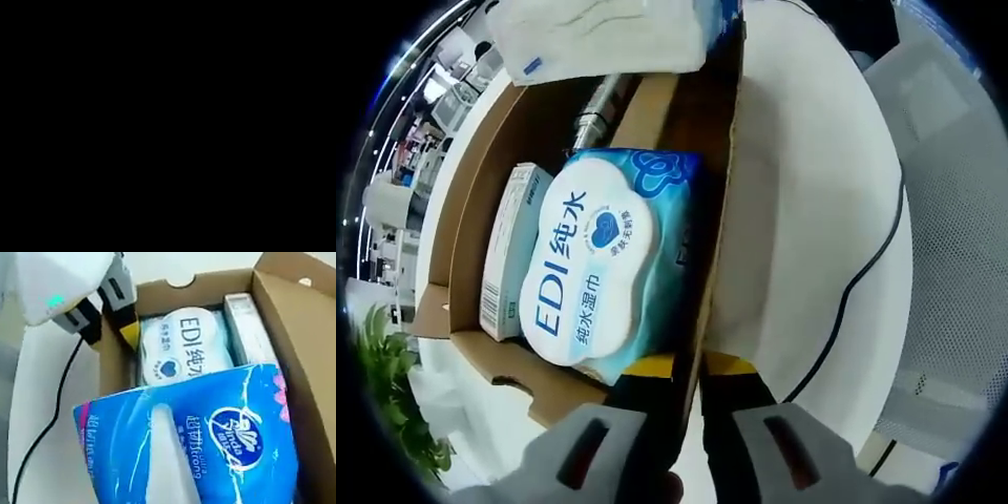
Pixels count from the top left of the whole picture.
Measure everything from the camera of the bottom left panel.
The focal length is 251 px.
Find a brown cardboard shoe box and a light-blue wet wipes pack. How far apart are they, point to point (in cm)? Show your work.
Brown cardboard shoe box: pixel (332, 335), depth ≈ 21.6 cm
Light-blue wet wipes pack: pixel (186, 345), depth ≈ 21.8 cm
Offset across the image ≈ 14.8 cm
Depth offset = 21.8 − 21.6 = 0.2 cm
Total distance = √(offset across the image² + depth offset²) = √(14.8² + 0.2²) = 14.8 cm
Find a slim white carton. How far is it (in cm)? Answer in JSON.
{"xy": [249, 329], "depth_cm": 21.8}
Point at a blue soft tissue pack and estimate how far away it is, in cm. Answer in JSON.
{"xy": [192, 502], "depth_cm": 7.8}
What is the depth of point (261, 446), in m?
0.081
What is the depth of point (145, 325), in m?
0.242
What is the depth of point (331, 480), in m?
0.151
